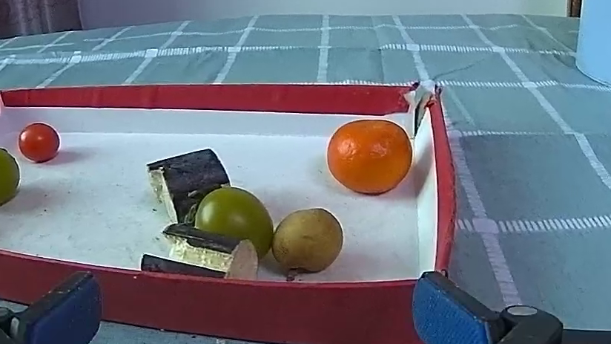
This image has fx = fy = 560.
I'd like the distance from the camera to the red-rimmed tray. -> Around 298 mm
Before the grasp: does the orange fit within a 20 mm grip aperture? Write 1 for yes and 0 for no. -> 0
